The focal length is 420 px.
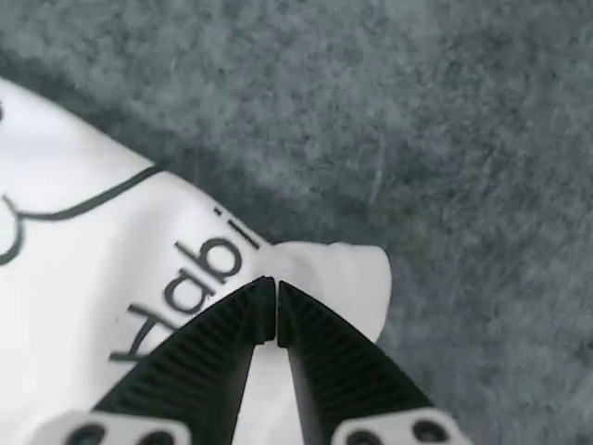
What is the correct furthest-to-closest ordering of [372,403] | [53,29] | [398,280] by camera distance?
[398,280] → [53,29] → [372,403]

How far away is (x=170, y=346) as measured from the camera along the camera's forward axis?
0.097m

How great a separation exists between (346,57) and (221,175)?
5.4 centimetres

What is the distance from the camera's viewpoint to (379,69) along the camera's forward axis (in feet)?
0.437

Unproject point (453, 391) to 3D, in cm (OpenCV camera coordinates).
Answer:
(5.8, 6.6, 16.3)

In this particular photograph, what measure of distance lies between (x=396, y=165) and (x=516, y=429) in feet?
0.398

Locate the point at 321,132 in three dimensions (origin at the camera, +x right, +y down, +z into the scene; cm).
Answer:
(0.5, -3.0, 13.6)

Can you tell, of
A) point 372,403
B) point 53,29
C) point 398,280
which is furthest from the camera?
point 398,280

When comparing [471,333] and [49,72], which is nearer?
[49,72]

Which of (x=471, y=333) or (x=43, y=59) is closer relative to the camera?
(x=43, y=59)

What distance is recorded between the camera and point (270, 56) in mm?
130

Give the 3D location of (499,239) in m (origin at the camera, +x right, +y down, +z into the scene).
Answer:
(0.070, 0.006, 0.151)

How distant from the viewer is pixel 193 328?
0.105m

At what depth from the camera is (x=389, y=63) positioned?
0.437 feet

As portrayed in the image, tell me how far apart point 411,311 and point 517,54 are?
94 mm

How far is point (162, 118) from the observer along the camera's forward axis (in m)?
0.130

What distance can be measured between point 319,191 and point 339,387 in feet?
0.227

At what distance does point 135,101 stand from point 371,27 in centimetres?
7.6

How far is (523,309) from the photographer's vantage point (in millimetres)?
158

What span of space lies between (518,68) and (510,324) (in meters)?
0.092

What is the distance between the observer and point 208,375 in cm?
9.1

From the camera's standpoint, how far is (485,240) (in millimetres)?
150

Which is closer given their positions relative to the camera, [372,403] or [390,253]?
[372,403]
